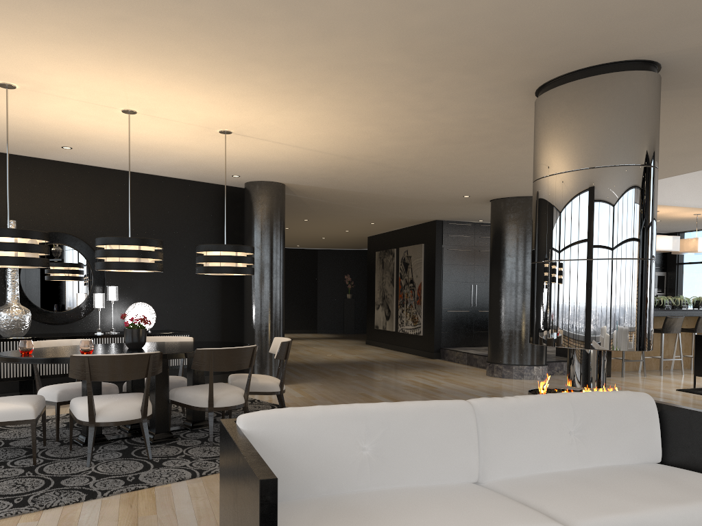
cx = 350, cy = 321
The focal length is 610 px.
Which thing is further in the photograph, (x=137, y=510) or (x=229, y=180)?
(x=229, y=180)

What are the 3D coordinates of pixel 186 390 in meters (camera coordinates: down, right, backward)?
(0.57, -1.37, -5.03)

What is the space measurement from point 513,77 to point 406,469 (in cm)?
301

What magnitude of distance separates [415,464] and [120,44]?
121 inches

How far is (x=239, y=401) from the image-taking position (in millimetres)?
5028

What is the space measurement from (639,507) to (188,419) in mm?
4226

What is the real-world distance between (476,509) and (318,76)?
320 cm

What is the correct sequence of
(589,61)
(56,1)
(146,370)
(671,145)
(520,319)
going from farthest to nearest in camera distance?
(520,319), (671,145), (146,370), (589,61), (56,1)

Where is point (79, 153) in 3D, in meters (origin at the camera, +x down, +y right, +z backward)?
(-1.81, -2.93, -6.54)

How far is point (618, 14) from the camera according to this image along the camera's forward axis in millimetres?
3208

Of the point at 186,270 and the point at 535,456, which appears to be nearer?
the point at 535,456

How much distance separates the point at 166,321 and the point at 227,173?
2.05m

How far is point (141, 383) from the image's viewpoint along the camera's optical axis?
17.6 feet

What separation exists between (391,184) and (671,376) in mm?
5541

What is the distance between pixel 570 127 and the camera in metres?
4.04

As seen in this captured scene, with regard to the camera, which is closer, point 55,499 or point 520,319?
point 55,499

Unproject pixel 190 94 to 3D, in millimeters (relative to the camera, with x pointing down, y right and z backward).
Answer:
(-1710, -1215, -4573)

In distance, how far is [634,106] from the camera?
3.82m

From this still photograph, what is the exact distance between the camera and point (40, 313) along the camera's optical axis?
680 centimetres

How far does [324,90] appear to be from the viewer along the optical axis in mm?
4450

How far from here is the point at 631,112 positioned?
3.83m

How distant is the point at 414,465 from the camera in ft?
7.73

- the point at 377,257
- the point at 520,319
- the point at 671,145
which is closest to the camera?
the point at 671,145
